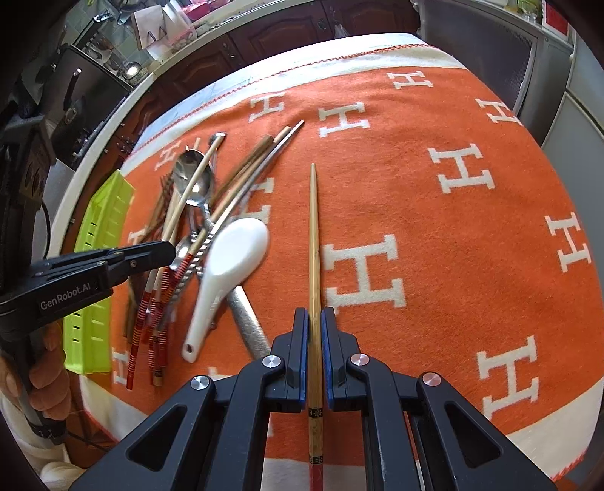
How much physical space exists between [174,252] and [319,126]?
17.1 centimetres

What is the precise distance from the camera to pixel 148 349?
0.168 meters

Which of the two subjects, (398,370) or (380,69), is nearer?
(398,370)

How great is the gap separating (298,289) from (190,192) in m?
0.131

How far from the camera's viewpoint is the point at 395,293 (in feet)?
0.414

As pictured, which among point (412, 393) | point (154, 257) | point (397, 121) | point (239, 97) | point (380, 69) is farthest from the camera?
point (239, 97)

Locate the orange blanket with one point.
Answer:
(434, 212)

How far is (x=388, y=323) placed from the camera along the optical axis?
0.400ft

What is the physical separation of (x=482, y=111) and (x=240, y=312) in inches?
11.27

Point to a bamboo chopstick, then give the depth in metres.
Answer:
(313, 242), 0.146 metres

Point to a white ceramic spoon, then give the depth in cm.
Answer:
[230,261], 14.7 cm

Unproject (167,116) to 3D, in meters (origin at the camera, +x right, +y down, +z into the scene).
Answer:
(-0.340, -0.336, 0.388)

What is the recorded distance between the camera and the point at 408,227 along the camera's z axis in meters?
0.137

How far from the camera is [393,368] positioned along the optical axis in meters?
0.112

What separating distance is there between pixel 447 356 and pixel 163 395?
0.221 metres

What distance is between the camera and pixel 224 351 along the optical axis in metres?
0.145

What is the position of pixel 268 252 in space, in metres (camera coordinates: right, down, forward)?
(-0.031, -0.005, 0.161)

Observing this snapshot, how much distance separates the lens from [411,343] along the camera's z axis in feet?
0.374

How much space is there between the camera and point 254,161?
0.620 ft

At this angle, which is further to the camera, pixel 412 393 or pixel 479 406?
pixel 479 406
